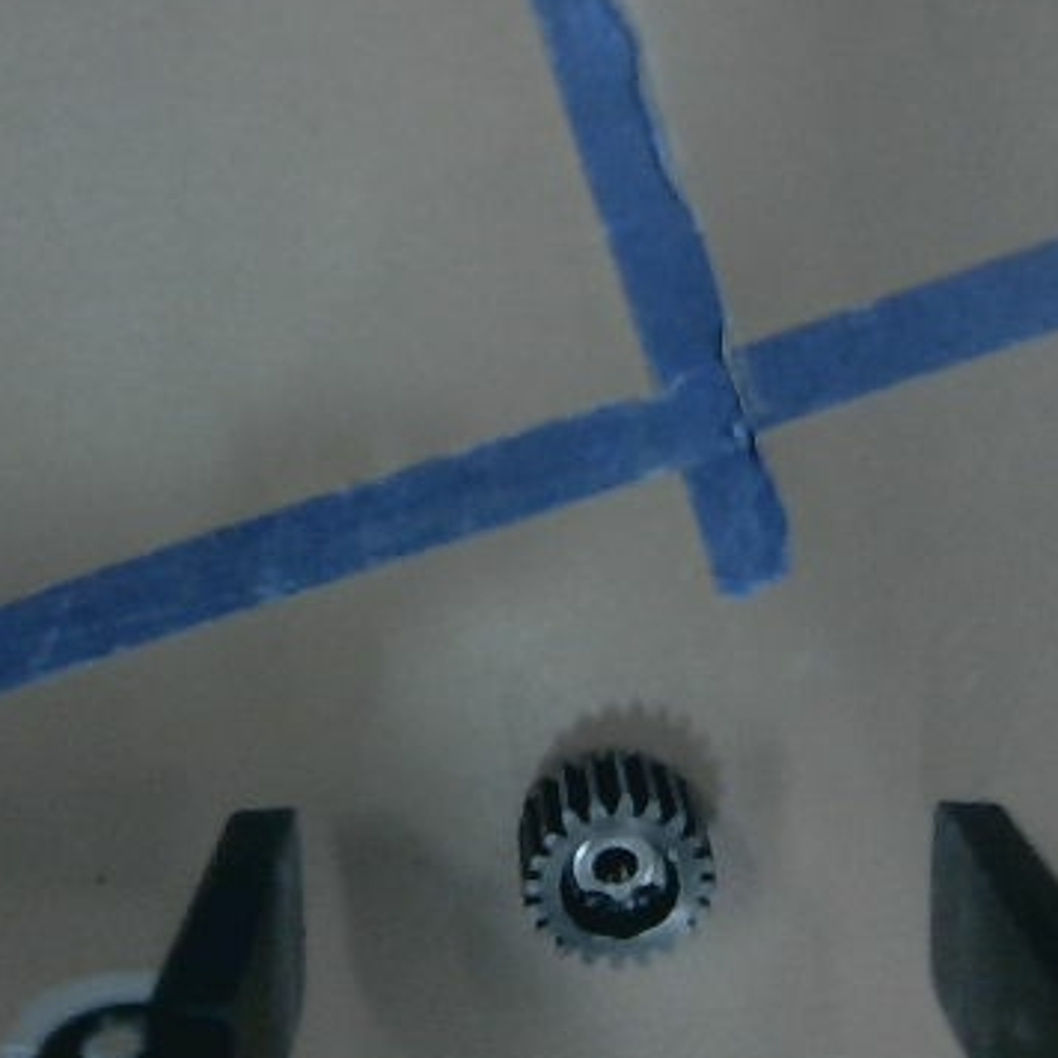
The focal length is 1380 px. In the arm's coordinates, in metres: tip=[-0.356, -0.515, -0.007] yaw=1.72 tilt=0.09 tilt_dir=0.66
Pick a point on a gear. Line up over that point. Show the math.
Gear: pixel (619, 857)
Going straight down, the gripper lands at: (611, 865)
Gap right in the picture ~ 0.001 m
Gap up in the picture ~ 0.001 m
Picture right, in the arm's axes = (cos(yaw), sin(yaw)) = (cos(1.72), sin(1.72)) = (-0.149, 0.989)
Picture up, in the arm's axes = (-sin(yaw), cos(yaw)) = (-0.989, -0.149)
Move = gap right * picture right + gap up * picture up = 0.001 * (-0.149, 0.989) + 0.001 * (-0.989, -0.149) = (-0.001, 0.001) m
Goal = tip + move = (-0.356, -0.515) + (-0.001, 0.001) = (-0.357, -0.514) m
Distance to move = sqrt((-0.001)**2 + 0.001**2) = 0.001 m
Lined up before the move (within 0.02 m)? 0.001 < 0.02, so yes
